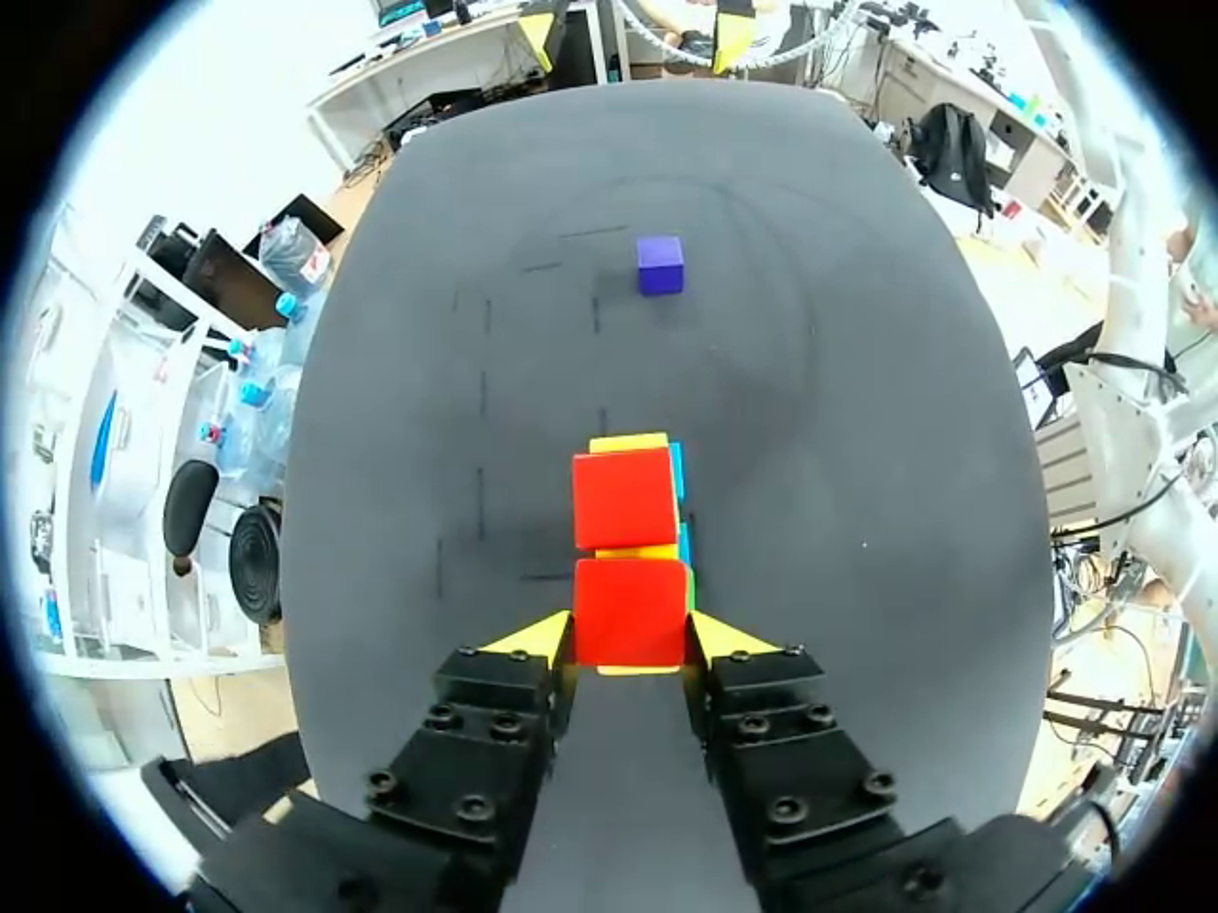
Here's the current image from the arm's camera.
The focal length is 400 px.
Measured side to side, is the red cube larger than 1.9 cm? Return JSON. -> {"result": true}
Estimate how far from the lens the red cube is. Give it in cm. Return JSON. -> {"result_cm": 10.5}
